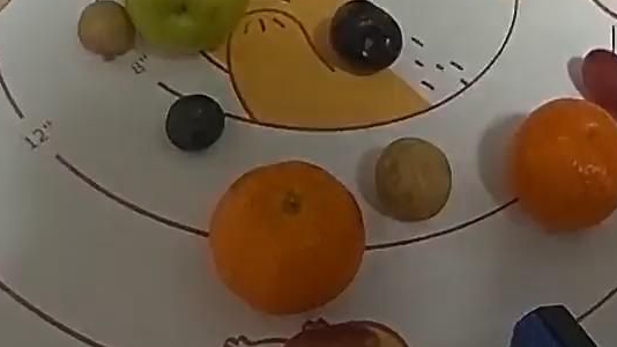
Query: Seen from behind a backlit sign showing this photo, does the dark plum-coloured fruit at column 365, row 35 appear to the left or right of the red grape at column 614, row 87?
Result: right
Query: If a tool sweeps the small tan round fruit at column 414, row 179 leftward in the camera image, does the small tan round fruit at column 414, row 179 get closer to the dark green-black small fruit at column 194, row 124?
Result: yes
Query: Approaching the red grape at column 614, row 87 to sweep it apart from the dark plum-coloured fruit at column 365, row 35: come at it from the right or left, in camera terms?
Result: left
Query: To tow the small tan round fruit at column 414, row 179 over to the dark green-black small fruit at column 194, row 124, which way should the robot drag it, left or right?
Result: left
